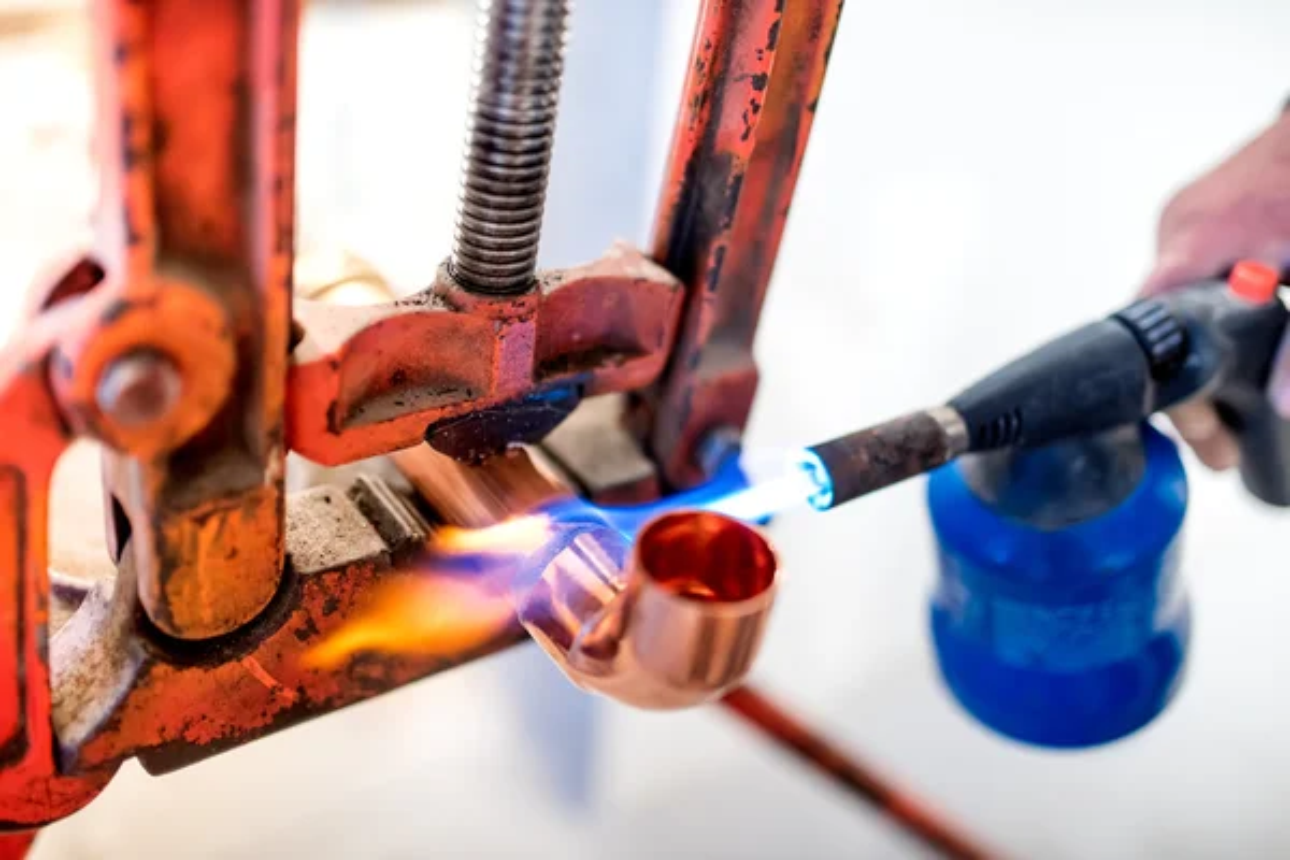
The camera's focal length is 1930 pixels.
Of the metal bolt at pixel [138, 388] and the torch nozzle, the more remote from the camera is the torch nozzle.
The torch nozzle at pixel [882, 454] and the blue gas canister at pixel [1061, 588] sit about 12.3 centimetres from each other.
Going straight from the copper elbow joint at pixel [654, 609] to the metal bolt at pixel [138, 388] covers 13.3 centimetres.
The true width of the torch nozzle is 1.8 centimetres.
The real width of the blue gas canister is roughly 8.5 centimetres.
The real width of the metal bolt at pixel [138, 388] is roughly 2.0 centimetres.
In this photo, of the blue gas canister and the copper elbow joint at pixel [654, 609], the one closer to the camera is the copper elbow joint.
